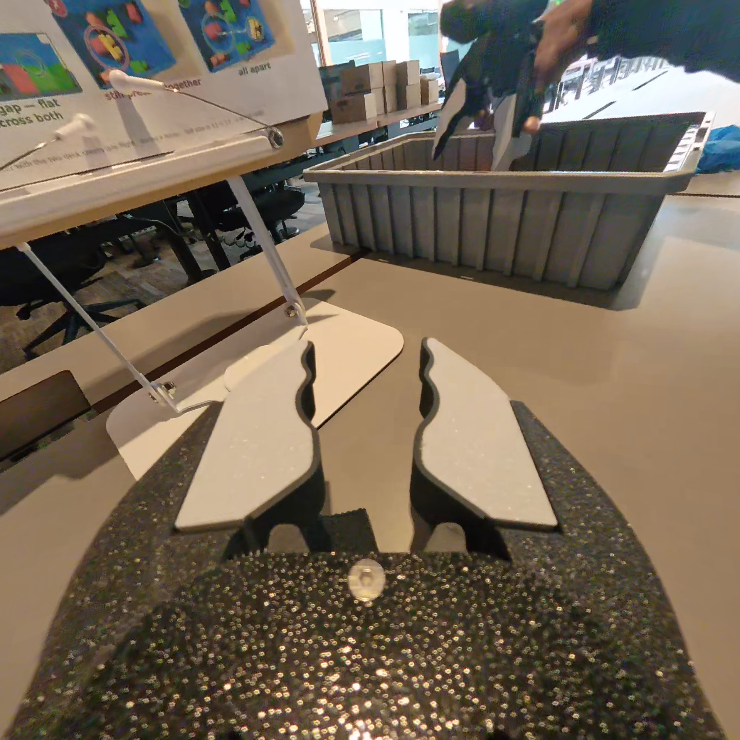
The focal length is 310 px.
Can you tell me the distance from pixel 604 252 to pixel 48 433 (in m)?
0.51

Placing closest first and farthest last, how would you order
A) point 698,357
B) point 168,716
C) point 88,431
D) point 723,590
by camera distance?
point 168,716, point 723,590, point 698,357, point 88,431

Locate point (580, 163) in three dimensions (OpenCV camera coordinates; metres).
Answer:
(0.295, -0.290, 0.435)

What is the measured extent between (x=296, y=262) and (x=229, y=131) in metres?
0.24

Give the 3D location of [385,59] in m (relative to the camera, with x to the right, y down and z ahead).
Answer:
(0.251, -5.000, 4.994)

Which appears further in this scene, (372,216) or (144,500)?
(372,216)

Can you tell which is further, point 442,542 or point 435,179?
point 435,179

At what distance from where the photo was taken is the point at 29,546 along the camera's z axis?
0.19 meters

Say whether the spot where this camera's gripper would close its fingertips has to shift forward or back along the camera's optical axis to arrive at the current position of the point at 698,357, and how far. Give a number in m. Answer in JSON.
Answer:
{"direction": "forward", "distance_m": 0.082}

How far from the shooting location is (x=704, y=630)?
0.404 ft

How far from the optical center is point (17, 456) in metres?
0.26

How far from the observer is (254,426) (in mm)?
82

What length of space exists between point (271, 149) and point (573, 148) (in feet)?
1.43

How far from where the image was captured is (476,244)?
0.35 m

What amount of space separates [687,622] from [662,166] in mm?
501

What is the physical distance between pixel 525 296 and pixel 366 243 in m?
0.24

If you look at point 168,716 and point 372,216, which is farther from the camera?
point 372,216

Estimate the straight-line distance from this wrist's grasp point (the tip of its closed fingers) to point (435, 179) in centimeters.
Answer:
26.7

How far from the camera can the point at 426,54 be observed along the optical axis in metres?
4.92

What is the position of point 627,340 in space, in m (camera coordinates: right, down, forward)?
(0.205, -0.024, 0.247)

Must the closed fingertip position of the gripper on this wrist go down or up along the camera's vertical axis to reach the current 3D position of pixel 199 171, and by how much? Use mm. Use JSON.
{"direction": "up", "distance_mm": 118}

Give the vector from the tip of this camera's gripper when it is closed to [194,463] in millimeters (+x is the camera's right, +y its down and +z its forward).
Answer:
(-40, 33, -70)

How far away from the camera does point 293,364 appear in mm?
107

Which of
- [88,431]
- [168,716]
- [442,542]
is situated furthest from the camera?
[88,431]

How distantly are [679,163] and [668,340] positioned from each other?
139mm

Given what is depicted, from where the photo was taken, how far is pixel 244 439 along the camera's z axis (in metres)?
0.08

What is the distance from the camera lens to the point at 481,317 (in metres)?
0.30
